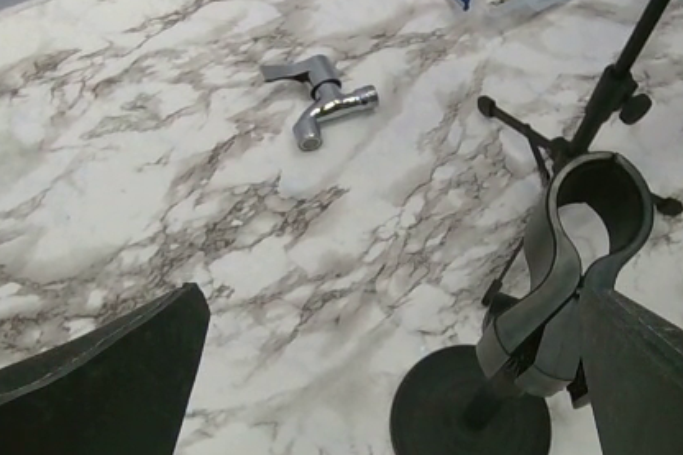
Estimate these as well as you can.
### left or right for the chrome tap
left

### Estimate how much forward motion is left before the fingertips come level with the chrome tap. Measure in cm. Number only.
37.7

